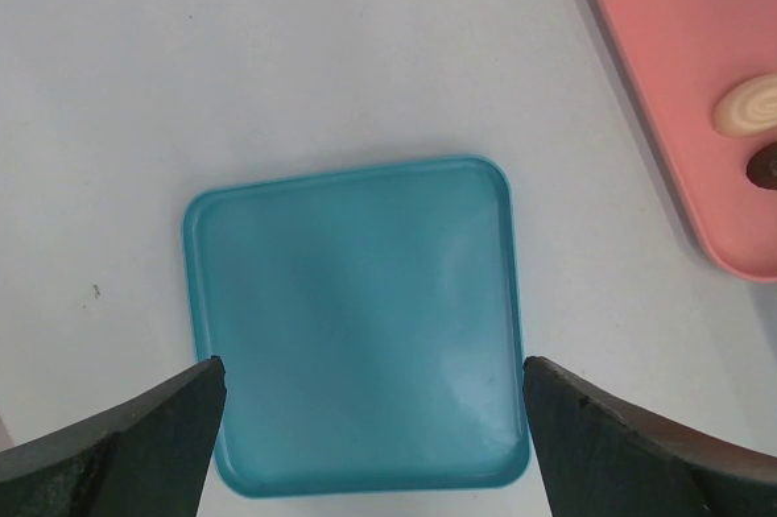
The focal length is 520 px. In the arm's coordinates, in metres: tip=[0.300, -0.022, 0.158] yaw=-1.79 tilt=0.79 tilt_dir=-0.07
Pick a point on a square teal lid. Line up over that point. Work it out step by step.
Square teal lid: pixel (354, 293)
Where the gripper would land: (413, 307)
Offset right in the picture ~ -0.034 m
Offset up in the picture ~ 0.008 m
Picture right, in the arm's axes = (cos(yaw), sin(yaw)) = (cos(-1.79), sin(-1.79)) = (-0.217, -0.976)
Picture up, in the arm's axes = (-sin(yaw), cos(yaw)) = (0.976, -0.217)
Move = offset right * picture right + offset up * picture up = -0.034 * (-0.217, -0.976) + 0.008 * (0.976, -0.217) = (0.015, 0.031) m
Goal = tip + move = (0.300, -0.022) + (0.015, 0.031) = (0.315, 0.009) m
Length of the move = sqrt(0.015**2 + 0.031**2) = 0.034 m
Lined up before moving (within 0.02 m)? 0.034 >= 0.02, so no
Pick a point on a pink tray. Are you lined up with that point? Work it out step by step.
Pink tray: pixel (691, 38)
Where the gripper would land: (413, 307)
Offset right in the picture ~ 0.140 m
Offset up in the picture ~ 0.137 m
Picture right, in the arm's axes = (cos(yaw), sin(yaw)) = (cos(-1.79), sin(-1.79)) = (-0.217, -0.976)
Picture up, in the arm's axes = (-sin(yaw), cos(yaw)) = (0.976, -0.217)
Move = offset right * picture right + offset up * picture up = 0.140 * (-0.217, -0.976) + 0.137 * (0.976, -0.217) = (0.103, -0.166) m
Goal = tip + move = (0.300, -0.022) + (0.103, -0.166) = (0.403, -0.188) m
Length of the move = sqrt(0.103**2 + (-0.166)**2) = 0.195 m
Lined up (within 0.02 m)? 0.195 >= 0.02, so no
